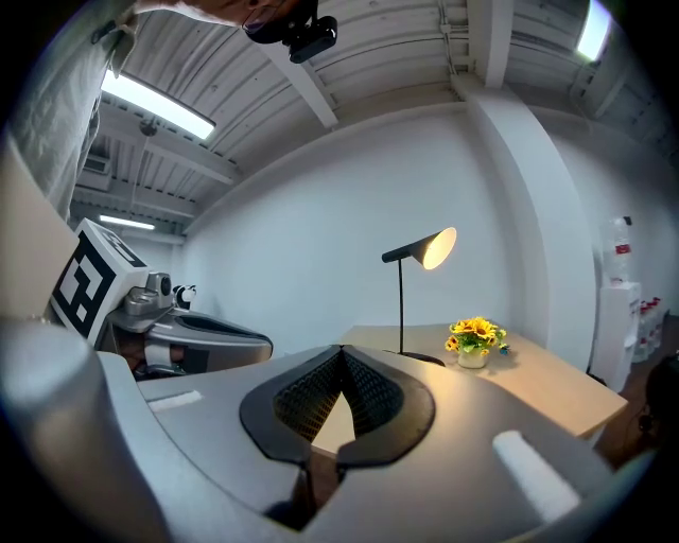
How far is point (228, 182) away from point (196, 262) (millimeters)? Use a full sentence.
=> The straight-line distance between point (228, 182) and point (196, 262) is 1740 mm.
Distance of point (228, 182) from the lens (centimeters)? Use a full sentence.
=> Along the camera's viewing axis, point (228, 182) is 197.1 cm out.
